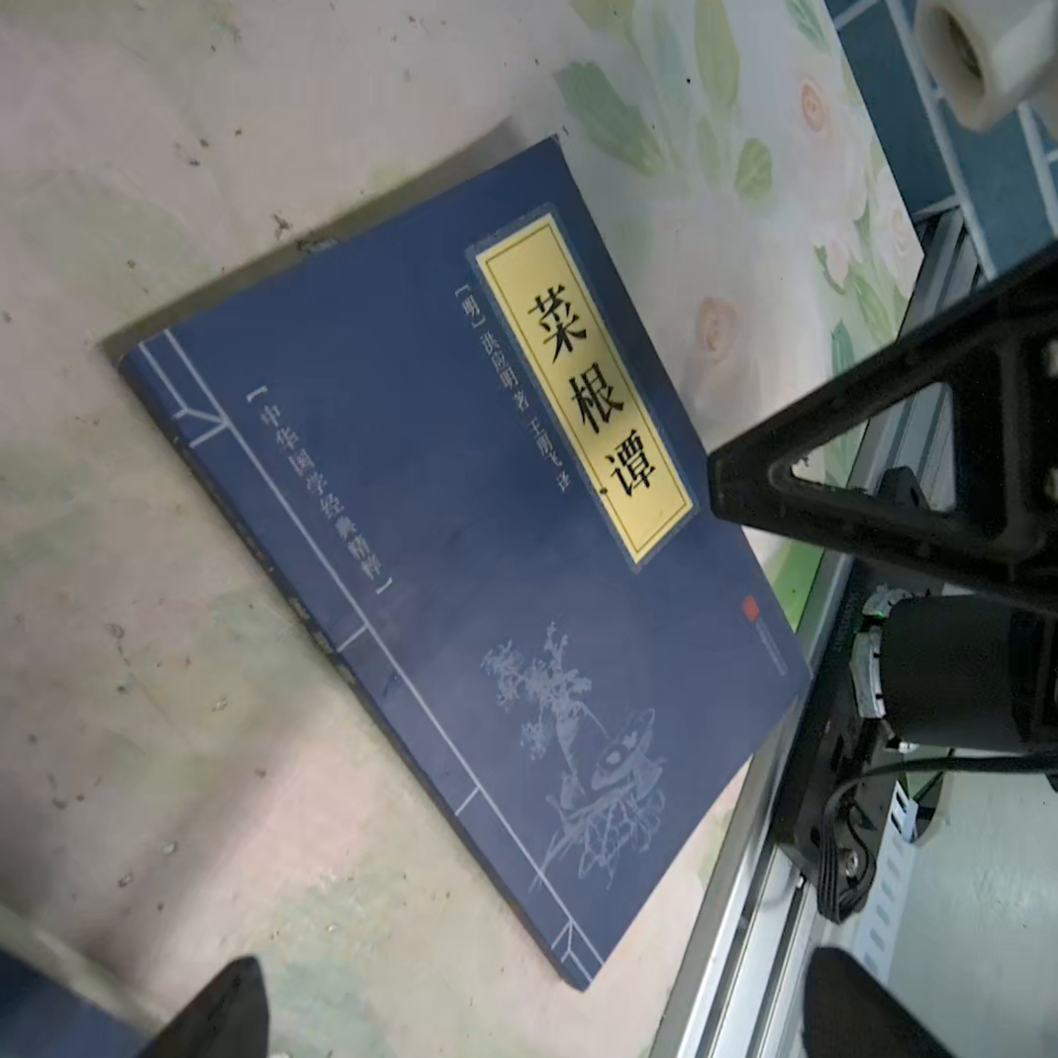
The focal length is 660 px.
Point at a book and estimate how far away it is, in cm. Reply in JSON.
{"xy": [417, 407], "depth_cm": 16.6}
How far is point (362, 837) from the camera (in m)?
0.159
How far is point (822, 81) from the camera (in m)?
0.327
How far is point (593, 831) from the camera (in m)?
0.194
